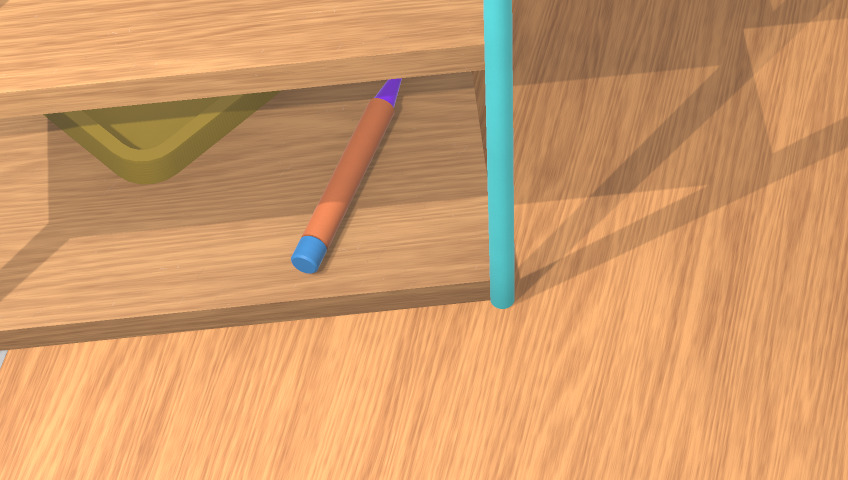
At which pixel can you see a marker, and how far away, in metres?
(346, 179), 1.159 metres

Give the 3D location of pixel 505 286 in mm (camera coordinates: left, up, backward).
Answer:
(-38, -22, -1133)

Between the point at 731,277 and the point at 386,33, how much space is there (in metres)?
0.245

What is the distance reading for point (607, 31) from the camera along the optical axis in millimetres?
1247

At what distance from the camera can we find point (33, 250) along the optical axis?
1157 mm

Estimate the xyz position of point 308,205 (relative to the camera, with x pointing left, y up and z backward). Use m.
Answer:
(0.056, 0.017, -1.167)

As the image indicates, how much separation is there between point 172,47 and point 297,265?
0.171 m

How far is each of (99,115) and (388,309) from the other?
0.181m

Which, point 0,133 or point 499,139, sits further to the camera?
point 0,133

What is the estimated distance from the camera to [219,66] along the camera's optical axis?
996mm

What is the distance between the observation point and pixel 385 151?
118.5cm

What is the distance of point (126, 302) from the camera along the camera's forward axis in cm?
113.8

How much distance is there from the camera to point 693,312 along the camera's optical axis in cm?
114.3

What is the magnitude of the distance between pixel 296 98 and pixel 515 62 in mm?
117

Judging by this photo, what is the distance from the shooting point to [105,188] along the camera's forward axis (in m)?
1.178

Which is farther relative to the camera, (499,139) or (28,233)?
(28,233)

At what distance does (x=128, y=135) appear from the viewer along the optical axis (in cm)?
119.2

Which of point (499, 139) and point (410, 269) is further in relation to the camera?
point (410, 269)
